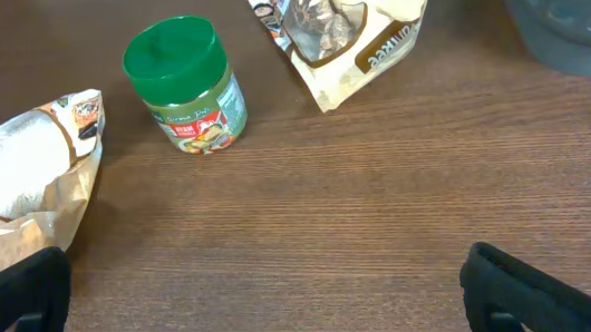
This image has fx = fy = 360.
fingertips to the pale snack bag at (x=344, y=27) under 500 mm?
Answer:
yep
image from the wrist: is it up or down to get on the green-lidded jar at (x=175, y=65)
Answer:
I'd say up.
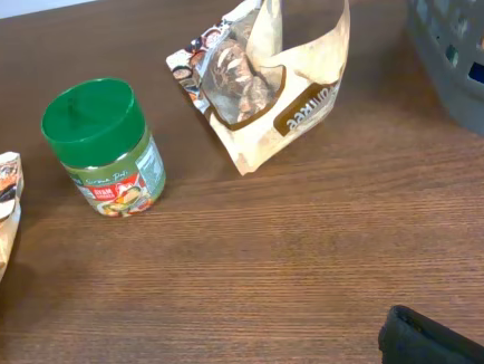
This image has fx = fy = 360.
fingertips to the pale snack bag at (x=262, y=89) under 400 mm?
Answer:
yep
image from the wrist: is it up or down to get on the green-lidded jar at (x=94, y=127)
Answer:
I'd say up.
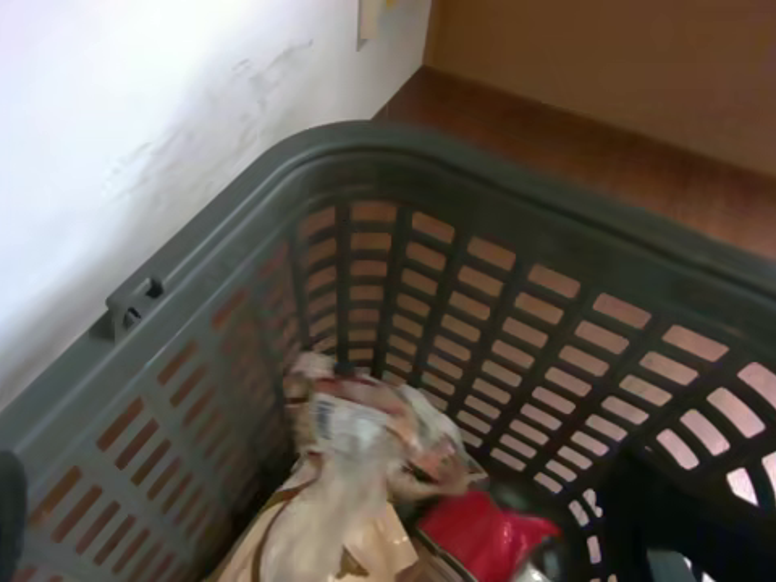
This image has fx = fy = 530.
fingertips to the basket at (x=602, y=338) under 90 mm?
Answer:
nope
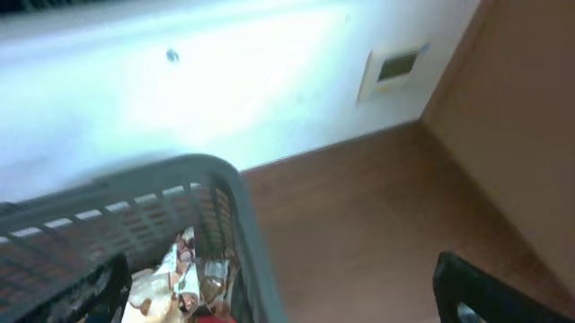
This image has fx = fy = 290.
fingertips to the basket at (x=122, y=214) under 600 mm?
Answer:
yep
